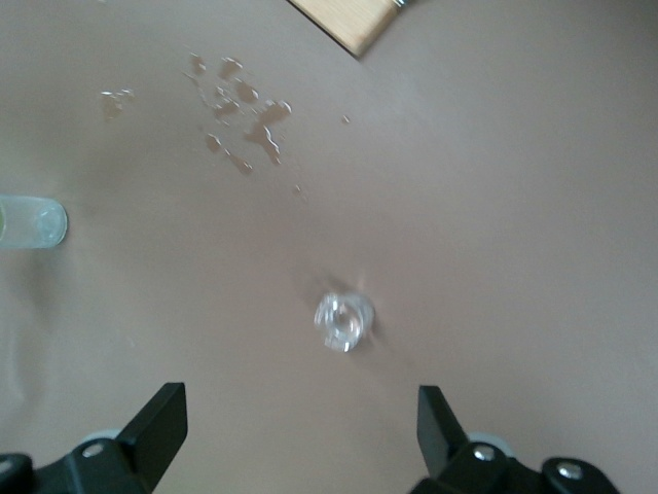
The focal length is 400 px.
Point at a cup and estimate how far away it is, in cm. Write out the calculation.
Location: (342, 319)
Edges: (314, 322), (373, 322)
Size in the image = 373 - 314 = 59 px
Physical size ≈ 6.8 cm
Distance from the camera = focal length · physical size / size in the image = 400 · 6.8 / 59 = 46.1 cm
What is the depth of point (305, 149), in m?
0.448
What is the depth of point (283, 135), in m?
0.456
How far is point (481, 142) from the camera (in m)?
0.389
